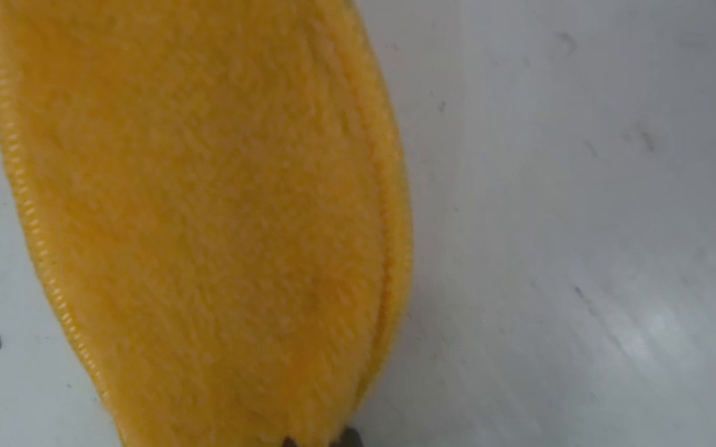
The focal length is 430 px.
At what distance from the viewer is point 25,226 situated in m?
0.087

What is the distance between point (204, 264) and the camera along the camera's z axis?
8.4 centimetres

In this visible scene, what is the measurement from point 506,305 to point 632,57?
4.6 cm

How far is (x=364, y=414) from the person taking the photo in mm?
97

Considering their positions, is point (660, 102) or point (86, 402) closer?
point (660, 102)

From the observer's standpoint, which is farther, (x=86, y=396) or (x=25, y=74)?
(x=86, y=396)

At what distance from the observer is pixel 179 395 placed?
0.091m

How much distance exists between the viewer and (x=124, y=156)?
80mm

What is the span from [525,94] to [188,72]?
0.201 ft

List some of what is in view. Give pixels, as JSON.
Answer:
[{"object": "loose yellow insole", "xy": [180, 137]}]

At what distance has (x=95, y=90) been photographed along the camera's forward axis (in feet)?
0.252

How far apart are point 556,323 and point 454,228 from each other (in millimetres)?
25

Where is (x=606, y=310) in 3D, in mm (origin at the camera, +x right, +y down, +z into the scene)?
(45, 15, 88)

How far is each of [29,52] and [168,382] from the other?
0.237 feet

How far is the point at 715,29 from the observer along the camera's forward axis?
0.077 m

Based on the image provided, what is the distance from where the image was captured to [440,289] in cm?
9.0

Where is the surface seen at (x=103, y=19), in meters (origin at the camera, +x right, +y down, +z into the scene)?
(-0.049, -0.037, 0.073)

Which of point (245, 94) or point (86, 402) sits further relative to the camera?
point (86, 402)
